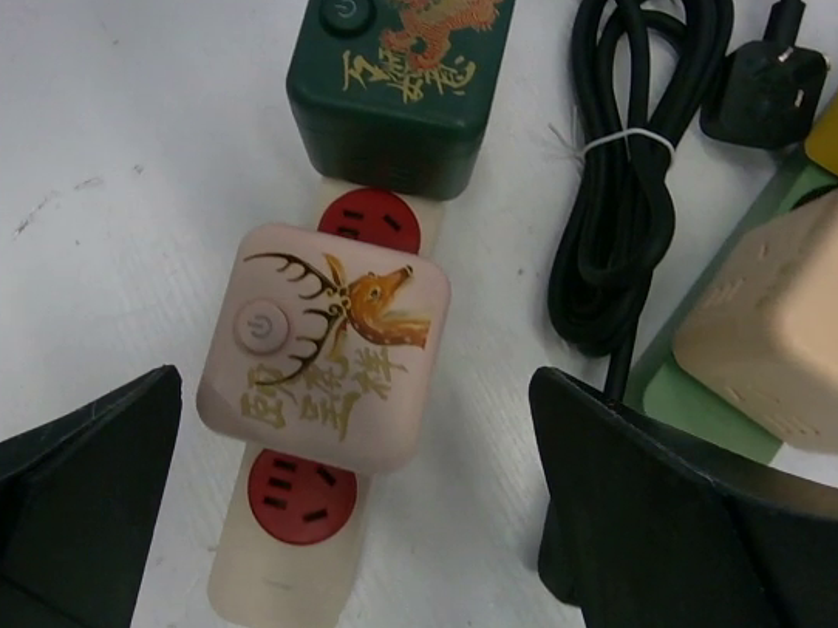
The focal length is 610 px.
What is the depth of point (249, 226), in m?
0.251
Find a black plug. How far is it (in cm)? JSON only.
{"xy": [761, 105], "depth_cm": 22.4}
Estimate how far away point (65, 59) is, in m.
0.269
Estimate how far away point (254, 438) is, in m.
0.149
